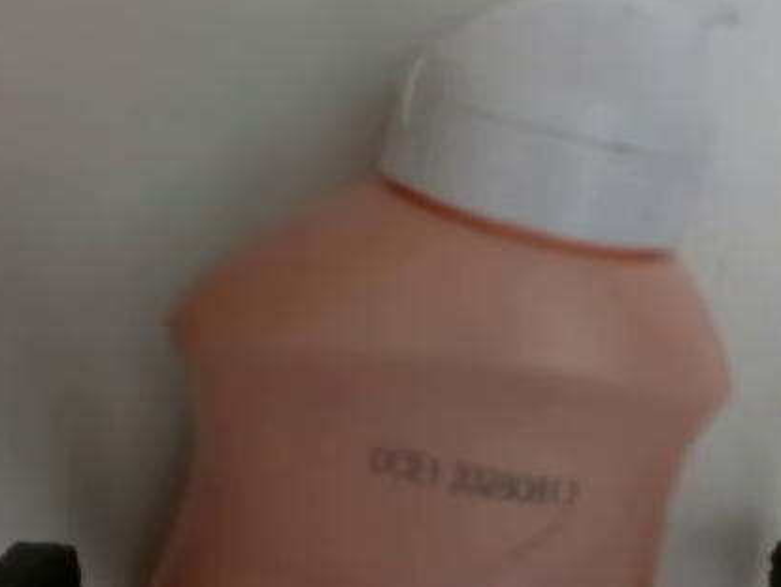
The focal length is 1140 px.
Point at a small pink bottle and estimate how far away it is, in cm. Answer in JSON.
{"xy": [459, 372], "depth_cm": 8.6}
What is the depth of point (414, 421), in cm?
8.7
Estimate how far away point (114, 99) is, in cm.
11.1
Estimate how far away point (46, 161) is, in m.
0.11
